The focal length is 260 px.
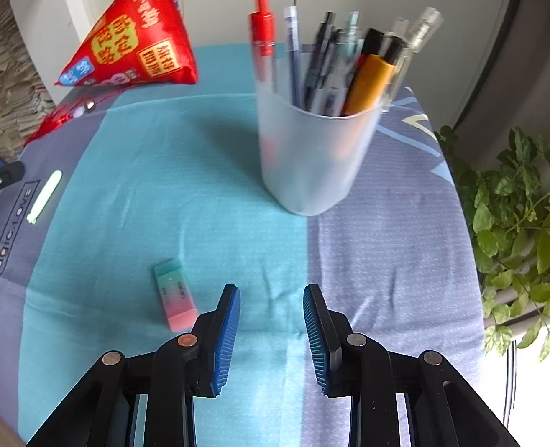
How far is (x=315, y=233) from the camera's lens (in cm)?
18.6

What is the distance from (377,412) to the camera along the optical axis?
4.6cm

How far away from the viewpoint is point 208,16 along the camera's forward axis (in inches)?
17.66

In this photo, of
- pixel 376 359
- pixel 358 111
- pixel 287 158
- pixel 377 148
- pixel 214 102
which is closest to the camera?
pixel 376 359

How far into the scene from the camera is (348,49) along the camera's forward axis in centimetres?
12.9

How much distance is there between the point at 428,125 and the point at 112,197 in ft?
1.150

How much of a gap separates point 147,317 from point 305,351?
0.355ft

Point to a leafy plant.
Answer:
[535, 232]

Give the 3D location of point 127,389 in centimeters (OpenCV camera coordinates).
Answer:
(-4.6, 5.2, 5.9)

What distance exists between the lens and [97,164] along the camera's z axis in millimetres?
225

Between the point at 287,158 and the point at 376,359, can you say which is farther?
the point at 287,158

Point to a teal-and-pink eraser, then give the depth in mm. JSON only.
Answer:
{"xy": [175, 301], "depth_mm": 150}

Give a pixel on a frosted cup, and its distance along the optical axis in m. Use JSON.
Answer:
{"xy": [313, 157], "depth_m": 0.138}

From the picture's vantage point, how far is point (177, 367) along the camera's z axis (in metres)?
0.063

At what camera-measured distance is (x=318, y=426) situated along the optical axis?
12.1 centimetres

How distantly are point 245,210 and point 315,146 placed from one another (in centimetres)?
8.5

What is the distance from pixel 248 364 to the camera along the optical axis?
0.140m

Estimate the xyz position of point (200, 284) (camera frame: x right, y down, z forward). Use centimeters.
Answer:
(-5.1, 4.1, 16.7)

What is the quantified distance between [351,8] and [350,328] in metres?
0.636

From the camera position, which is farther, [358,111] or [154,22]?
[154,22]
